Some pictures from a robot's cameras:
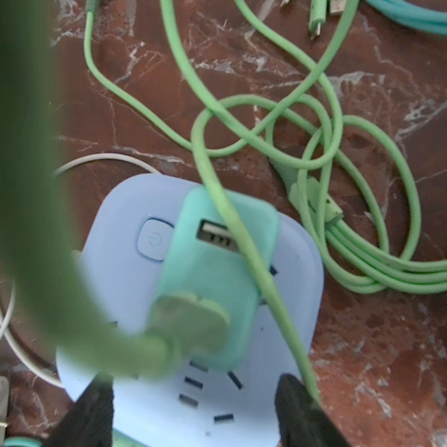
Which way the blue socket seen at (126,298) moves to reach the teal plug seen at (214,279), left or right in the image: right.
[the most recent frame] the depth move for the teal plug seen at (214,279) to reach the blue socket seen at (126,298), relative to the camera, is farther
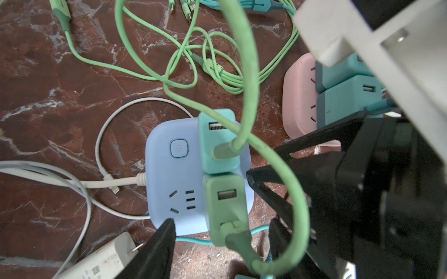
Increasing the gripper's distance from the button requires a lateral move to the right.
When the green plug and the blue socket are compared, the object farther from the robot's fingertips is the blue socket.
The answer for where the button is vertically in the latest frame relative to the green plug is up.
